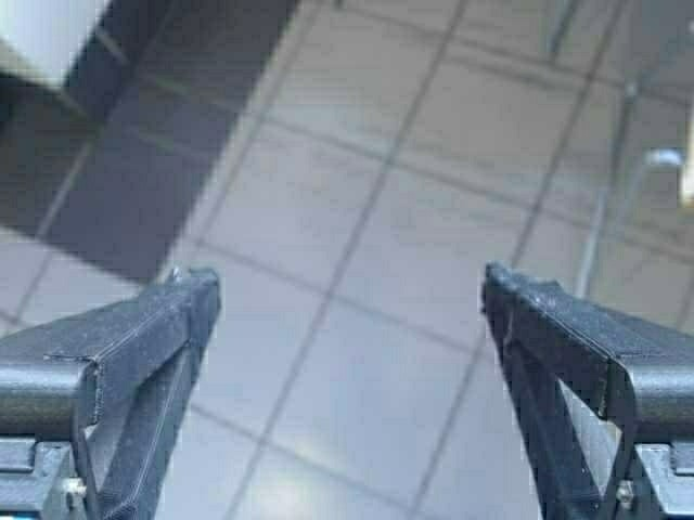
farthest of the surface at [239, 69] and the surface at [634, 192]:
The surface at [239, 69].
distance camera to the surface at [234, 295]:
1.3m.
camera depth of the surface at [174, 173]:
1.4m.
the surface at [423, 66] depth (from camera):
1.4m.
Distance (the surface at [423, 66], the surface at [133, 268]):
0.7m.
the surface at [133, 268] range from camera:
1.3m.
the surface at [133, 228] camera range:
1.4m.
